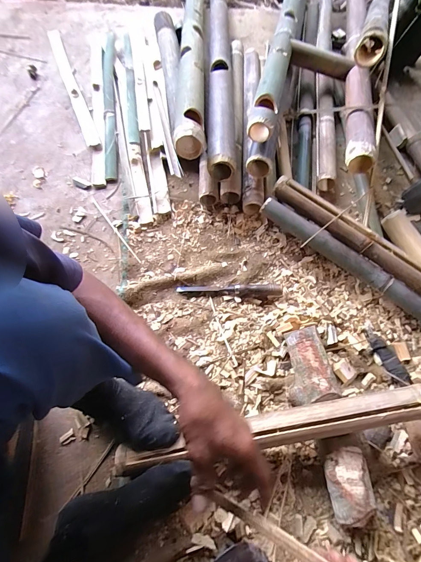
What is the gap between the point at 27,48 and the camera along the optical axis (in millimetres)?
989

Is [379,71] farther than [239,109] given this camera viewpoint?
No

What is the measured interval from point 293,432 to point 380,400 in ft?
0.531

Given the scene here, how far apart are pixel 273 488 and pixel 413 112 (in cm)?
111.3

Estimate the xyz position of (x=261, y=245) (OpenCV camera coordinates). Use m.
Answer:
(0.129, -0.091, 0.728)

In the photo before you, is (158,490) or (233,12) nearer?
(158,490)

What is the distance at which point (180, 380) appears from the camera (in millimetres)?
333

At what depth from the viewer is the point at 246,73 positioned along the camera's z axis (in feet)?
2.968

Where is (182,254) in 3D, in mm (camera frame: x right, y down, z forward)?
(-70, -67, 720)

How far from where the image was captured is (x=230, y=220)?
74.8 cm

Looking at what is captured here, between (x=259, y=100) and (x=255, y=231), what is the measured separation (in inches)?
11.98

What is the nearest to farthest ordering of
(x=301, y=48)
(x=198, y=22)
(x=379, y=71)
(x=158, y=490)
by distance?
(x=158, y=490), (x=379, y=71), (x=301, y=48), (x=198, y=22)

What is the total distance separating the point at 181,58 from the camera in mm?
810

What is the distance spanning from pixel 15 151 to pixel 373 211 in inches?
40.11

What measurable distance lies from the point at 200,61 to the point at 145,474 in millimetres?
991

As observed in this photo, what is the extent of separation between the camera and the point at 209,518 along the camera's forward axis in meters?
0.517

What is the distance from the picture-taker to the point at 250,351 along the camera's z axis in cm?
63.0

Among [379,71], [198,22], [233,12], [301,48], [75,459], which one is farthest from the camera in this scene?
[233,12]

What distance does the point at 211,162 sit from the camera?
66.0cm

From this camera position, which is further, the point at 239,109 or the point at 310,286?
the point at 239,109

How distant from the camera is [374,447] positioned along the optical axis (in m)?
0.549

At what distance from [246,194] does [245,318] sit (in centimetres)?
31.5

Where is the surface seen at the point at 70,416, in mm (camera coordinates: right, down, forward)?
(-281, 273, 582)
